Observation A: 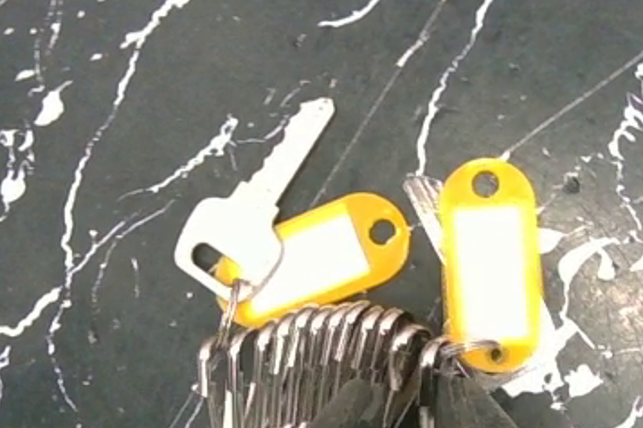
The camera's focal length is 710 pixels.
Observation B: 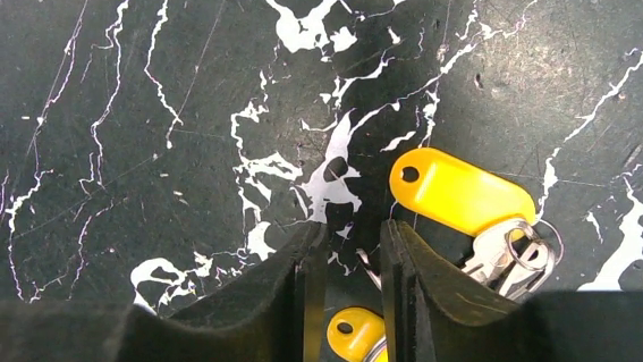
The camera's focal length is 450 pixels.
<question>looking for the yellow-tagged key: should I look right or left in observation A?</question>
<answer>Right</answer>
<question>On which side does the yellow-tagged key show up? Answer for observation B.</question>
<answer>Right</answer>
